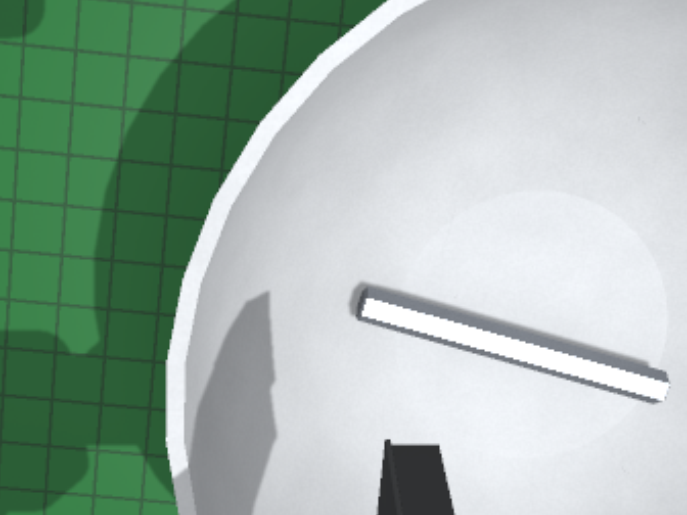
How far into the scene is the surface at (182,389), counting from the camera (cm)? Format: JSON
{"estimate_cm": 15.6}
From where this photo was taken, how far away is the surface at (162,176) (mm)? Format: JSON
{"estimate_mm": 215}
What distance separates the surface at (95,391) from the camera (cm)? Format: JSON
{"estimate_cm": 22.1}
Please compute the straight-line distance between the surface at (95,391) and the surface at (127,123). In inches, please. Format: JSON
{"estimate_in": 2.5}
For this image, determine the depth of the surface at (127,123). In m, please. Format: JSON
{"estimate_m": 0.212}
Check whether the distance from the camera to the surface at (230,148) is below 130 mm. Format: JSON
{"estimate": false}
